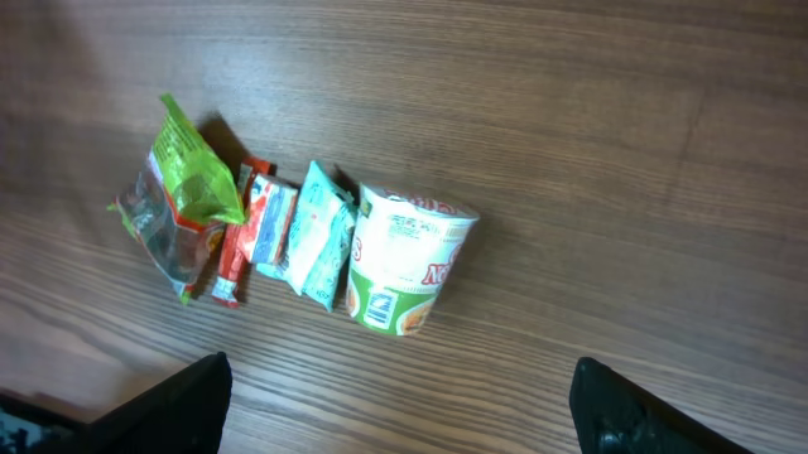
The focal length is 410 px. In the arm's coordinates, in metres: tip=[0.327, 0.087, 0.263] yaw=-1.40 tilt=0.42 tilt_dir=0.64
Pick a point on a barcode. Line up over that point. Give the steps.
Barcode: pixel (383, 300)
Going straight down, the gripper lands at: (460, 256)
Gap right in the picture ≈ -0.055 m
Gap up in the picture ≈ -0.032 m
Picture right, in the arm's axes = (cos(yaw), sin(yaw)) = (cos(-1.40), sin(-1.40)) = (0.170, -0.985)
Picture up, in the arm's axes = (-sin(yaw), cos(yaw)) = (0.985, 0.170)
Move = gap right * picture right + gap up * picture up = -0.055 * (0.170, -0.985) + (-0.032) * (0.985, 0.170) = (-0.041, 0.049) m
Target = tip + move = (0.327, 0.087) + (-0.041, 0.049) = (0.286, 0.136) m
Length of the move = sqrt((-0.041)^2 + 0.049^2) = 0.064 m
Lined up to begin with (within 0.02 m)? 0.064 >= 0.02, so no
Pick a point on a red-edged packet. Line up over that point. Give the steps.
Red-edged packet: pixel (254, 240)
Going straight down, the gripper lands at: (460, 256)
Gap right in the picture ≈ -0.179 m
Gap up in the picture ≈ 0.008 m
Picture right, in the arm's axes = (cos(yaw), sin(yaw)) = (cos(-1.40), sin(-1.40)) = (0.170, -0.985)
Picture up, in the arm's axes = (-sin(yaw), cos(yaw)) = (0.985, 0.170)
Move = gap right * picture right + gap up * picture up = -0.179 * (0.170, -0.985) + 0.008 * (0.985, 0.170) = (-0.023, 0.178) m
Target = tip + move = (0.327, 0.087) + (-0.023, 0.178) = (0.304, 0.265) m
Length of the move = sqrt((-0.023)^2 + 0.178^2) = 0.179 m
Lined up to begin with (within 0.02 m)? 0.179 >= 0.02, so no
